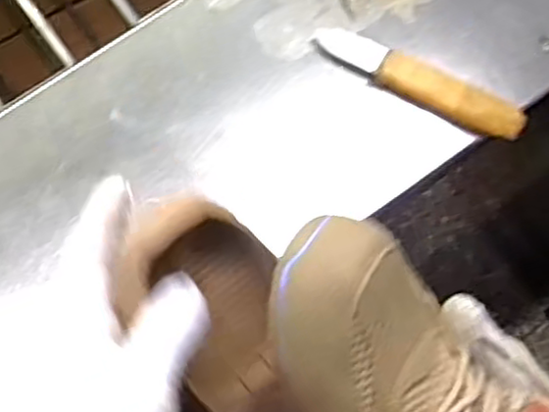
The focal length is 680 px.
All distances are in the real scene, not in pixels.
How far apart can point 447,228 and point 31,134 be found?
2.975ft

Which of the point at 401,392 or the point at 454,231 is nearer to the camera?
the point at 401,392

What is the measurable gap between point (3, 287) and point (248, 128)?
217 millimetres

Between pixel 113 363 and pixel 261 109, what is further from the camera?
pixel 261 109

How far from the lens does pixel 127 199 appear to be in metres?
0.35

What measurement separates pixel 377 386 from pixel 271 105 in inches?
10.81

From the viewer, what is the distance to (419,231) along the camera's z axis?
1.27 m

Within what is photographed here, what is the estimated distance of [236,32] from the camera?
55.8cm

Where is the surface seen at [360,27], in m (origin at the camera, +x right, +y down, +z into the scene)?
(0.064, -0.138, 0.564)

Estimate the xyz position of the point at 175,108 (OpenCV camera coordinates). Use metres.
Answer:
(-0.076, -0.074, 0.523)

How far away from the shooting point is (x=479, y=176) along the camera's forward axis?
1.28 metres

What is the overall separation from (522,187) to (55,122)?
0.97m

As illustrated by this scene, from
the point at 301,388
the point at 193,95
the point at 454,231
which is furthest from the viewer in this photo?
the point at 454,231

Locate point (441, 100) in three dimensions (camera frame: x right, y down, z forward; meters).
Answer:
(0.120, -0.076, 0.539)

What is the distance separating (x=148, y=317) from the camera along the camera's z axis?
0.33 meters

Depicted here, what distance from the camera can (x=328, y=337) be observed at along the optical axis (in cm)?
30.9

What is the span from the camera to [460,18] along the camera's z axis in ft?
1.88

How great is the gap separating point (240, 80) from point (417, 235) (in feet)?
2.62

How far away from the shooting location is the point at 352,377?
317 mm

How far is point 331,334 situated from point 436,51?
0.33 metres

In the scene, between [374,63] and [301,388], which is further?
[374,63]

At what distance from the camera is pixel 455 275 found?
127.5 centimetres

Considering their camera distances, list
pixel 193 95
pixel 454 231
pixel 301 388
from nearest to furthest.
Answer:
pixel 301 388 < pixel 193 95 < pixel 454 231
